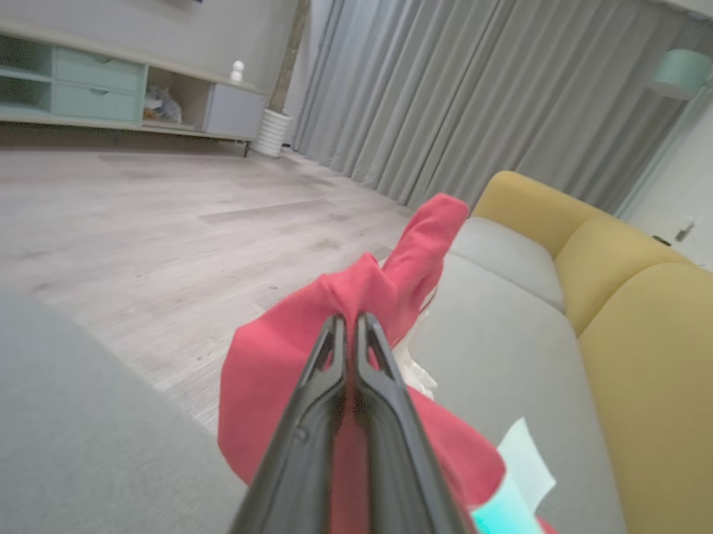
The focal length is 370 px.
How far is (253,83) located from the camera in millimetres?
3050

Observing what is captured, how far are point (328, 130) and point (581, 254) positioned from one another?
8.696 ft

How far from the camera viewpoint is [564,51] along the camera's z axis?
9.489 ft

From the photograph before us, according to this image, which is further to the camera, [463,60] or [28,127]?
[463,60]

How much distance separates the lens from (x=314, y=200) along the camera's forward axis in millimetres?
2599

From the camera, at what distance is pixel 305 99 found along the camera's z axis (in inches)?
146.05

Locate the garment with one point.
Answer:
(287, 349)

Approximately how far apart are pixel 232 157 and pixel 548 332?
98.13 inches

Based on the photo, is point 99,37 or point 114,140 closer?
point 99,37

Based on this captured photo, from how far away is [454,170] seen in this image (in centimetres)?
335.8

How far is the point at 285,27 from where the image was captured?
3068 mm

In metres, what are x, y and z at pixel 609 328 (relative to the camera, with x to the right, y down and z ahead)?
(0.749, 0.184, 1.083)

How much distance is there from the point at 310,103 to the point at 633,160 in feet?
9.18

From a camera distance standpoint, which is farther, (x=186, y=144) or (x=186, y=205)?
(x=186, y=144)

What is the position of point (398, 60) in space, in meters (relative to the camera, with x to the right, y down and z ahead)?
(0.361, -1.792, 3.330)

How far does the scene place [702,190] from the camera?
173.6 centimetres

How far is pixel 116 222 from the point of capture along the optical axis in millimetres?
1386

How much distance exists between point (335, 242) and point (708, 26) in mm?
3002
